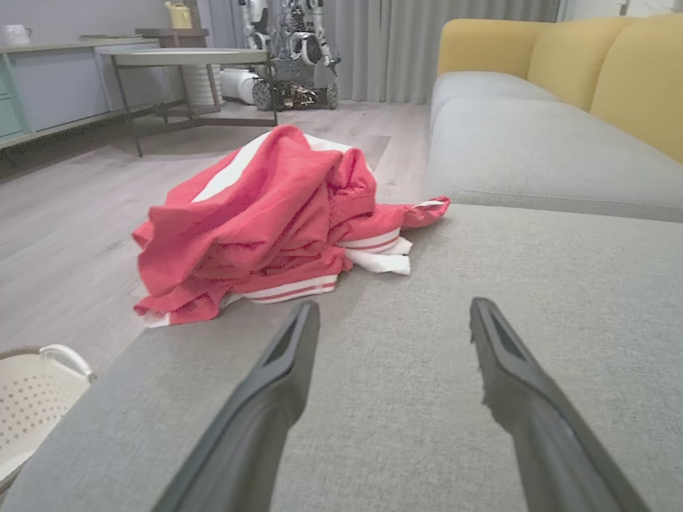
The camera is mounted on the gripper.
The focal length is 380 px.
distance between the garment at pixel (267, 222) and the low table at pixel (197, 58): 1.99m
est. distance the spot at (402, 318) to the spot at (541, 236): 0.21m
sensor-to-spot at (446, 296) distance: 0.31m
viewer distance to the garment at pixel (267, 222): 0.27m
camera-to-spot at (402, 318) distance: 0.29m
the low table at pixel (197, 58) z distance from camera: 1.93m
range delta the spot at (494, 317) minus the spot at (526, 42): -2.35m
